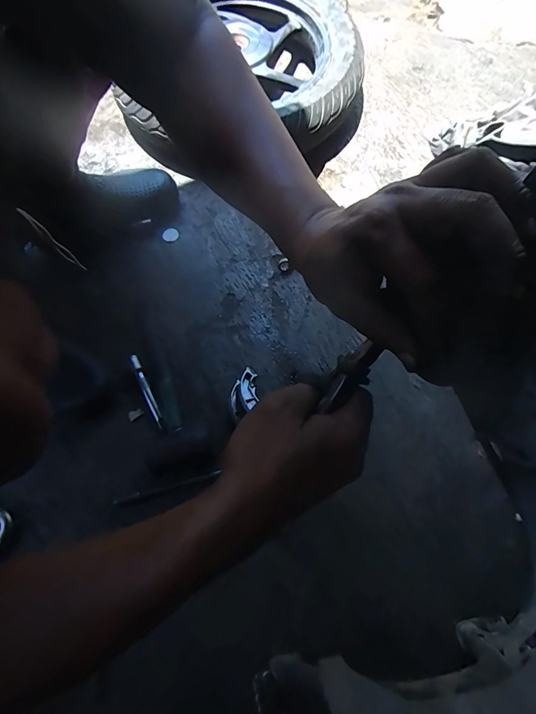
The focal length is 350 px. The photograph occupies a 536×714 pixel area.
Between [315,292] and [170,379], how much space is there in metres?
0.347

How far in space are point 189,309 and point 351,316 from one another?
41.5 cm

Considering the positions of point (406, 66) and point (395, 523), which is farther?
point (406, 66)

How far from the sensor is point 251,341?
570mm

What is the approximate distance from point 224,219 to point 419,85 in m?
0.564

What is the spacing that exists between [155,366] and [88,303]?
161 millimetres

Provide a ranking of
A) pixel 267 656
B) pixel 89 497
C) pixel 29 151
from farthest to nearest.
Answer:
1. pixel 29 151
2. pixel 89 497
3. pixel 267 656

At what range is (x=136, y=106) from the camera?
2.061ft

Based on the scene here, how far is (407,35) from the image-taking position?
0.819 metres

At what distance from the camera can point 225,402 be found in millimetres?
525

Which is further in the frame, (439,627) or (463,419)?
(463,419)

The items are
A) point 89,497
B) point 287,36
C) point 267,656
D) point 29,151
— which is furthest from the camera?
point 287,36

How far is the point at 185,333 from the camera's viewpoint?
1.876 ft

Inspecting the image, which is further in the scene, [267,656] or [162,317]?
[162,317]

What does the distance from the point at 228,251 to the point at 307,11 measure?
0.553m

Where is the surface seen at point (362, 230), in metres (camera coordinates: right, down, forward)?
(0.053, -0.072, 0.196)

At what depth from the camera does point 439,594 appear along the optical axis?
44.0 centimetres

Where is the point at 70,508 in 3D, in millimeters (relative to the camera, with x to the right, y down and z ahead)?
(-269, 206, 472)

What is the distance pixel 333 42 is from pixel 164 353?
0.688 m

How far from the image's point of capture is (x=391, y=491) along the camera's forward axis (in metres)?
0.486

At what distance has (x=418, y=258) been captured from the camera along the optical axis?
187 mm

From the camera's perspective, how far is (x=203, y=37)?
0.880 ft

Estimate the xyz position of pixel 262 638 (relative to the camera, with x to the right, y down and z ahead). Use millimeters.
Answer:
(-7, 356, 437)
